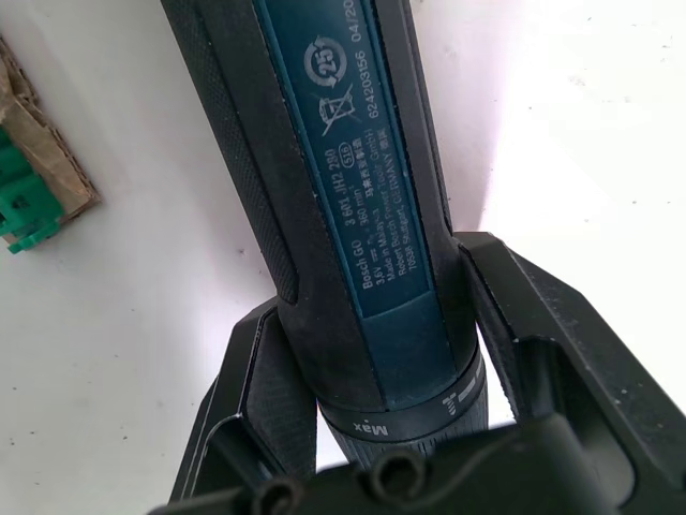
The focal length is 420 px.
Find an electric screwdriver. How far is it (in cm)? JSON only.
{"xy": [311, 88], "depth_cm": 5.7}
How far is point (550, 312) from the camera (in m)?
0.062
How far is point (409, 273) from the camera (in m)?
0.069
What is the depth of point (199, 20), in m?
0.058
